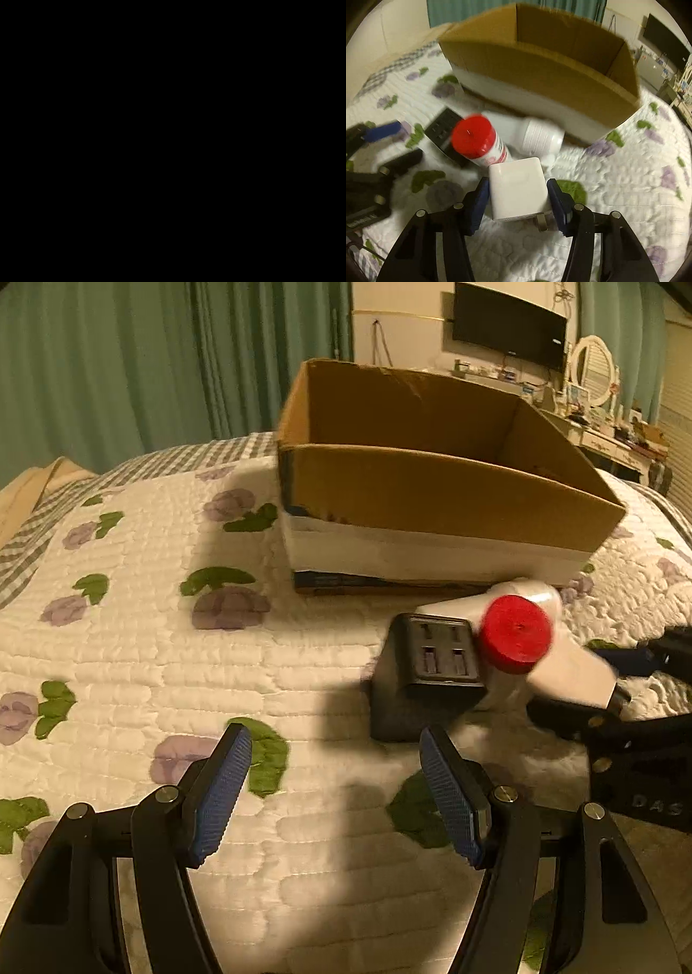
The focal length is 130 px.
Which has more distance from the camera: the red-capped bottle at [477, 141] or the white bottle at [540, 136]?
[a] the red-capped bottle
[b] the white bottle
b
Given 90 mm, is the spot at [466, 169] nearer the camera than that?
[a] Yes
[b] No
b
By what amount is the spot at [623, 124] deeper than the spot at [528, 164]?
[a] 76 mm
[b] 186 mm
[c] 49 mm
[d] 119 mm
c
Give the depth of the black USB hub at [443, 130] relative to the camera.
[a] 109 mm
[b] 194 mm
a
